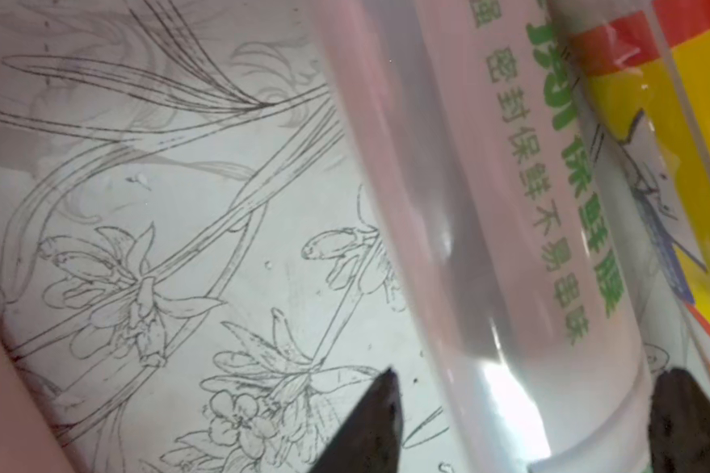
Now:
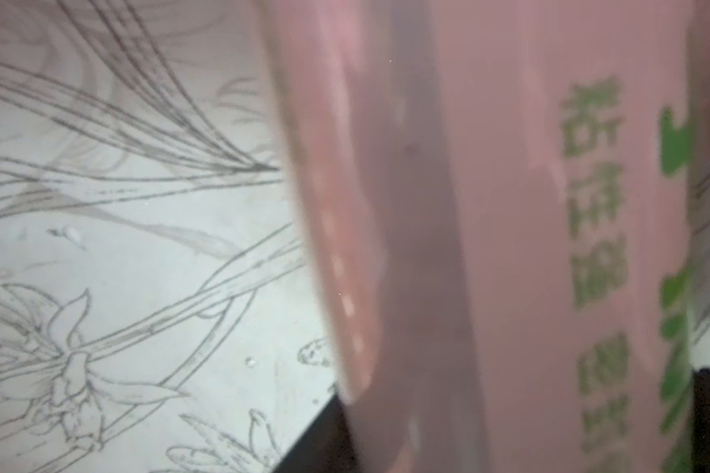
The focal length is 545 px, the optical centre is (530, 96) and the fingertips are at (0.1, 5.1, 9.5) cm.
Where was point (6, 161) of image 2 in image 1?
[99, 131]
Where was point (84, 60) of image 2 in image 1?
[147, 48]
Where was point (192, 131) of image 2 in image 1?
[217, 87]
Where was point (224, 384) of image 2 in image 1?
[251, 288]
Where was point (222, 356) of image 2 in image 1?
[248, 263]
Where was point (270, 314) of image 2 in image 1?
[279, 221]
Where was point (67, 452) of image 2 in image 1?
[140, 371]
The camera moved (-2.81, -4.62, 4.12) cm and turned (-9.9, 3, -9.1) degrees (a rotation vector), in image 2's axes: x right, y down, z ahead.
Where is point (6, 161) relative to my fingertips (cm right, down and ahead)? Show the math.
In image 1: (99, 131)
Lens distortion: small
With the camera's turn undone = (99, 131) rotated by (9.9, -3, 9.1) degrees = (51, -39)
Shift in y = -39 - 161 = -200 px
Pixels from centre = -39 - 96 = -135 px
Depth = (focal length * move down - pixels from centre * move ahead) / shift = (545 * (-4.62) - (-135) * 4.12) / (-200) = (-2517.9 - (-556.2)) / (-200) = -1961.7 / (-200) = 9.8 cm
Right of the camera = (x - centre x) * depth / focal length = (6 - 530) * 9.8 / 545 = -9.4 cm
Down from the camera = (y - centre y) * depth / focal length = (161 - 96) * 9.8 / 545 = 1.2 cm
From the fingertips = (right, down, depth) - fingertips = (-9.4, 1.2, 9.8) - (0.1, 5.1, 9.5) = (-9.5, -3.9, 0.3) cm
If I closed now, would that point be between the fingertips? no
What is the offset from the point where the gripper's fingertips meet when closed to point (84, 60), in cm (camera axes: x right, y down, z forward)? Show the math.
In image 1: (147, 48)
Lens distortion: small
With the camera's turn undone = (147, 48) rotated by (9.9, -3, 9.1) degrees = (107, -121)
Shift in y = -121 - 60 = -181 px
Pixels from centre = -121 - 96 = -217 px
Depth = (focal length * move down - pixels from centre * move ahead) / shift = (545 * (-4.62) - (-217) * 4.12) / (-181) = (-2517.9 - (-894.04)) / (-181) = -1623.86 / (-181) = 9.0 cm
Right of the camera = (x - centre x) * depth / focal length = (84 - 530) * 9.0 / 545 = -7.4 cm
Down from the camera = (y - centre y) * depth / focal length = (60 - 96) * 9.0 / 545 = -0.6 cm
From the fingertips = (right, down, depth) - fingertips = (-7.4, -0.6, 9.0) - (0.1, 5.1, 9.5) = (-7.5, -5.7, -0.5) cm
If I closed now, would that point be between the fingertips? no
